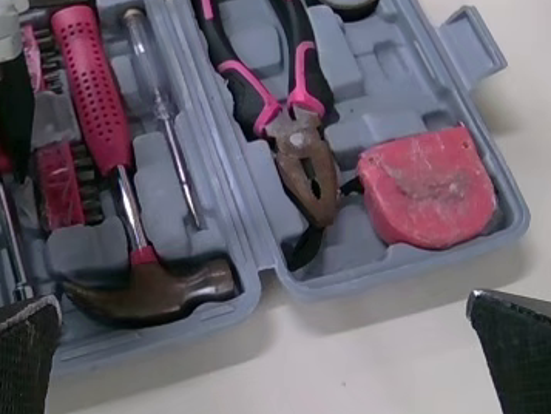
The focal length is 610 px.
If the hand sits mid-frame, which side of it, right or left, has more room to spare because of the pink perforated handle? Answer: Right
From the viewpoint of someone looking back toward the camera, is the pink perforated handle on their right or left? Answer: Right
